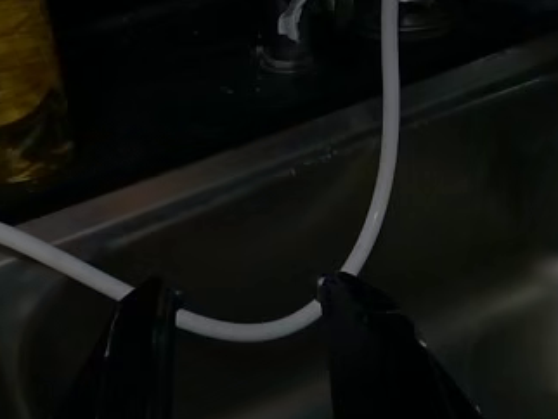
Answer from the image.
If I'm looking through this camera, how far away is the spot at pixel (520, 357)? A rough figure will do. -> 56 cm
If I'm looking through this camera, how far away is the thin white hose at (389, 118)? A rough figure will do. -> 47 cm
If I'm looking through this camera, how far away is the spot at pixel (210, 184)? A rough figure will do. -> 43 cm
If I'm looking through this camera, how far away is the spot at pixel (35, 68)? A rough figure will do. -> 39 cm
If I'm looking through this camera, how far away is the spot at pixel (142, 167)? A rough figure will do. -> 42 cm
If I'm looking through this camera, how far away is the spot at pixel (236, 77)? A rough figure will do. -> 49 cm
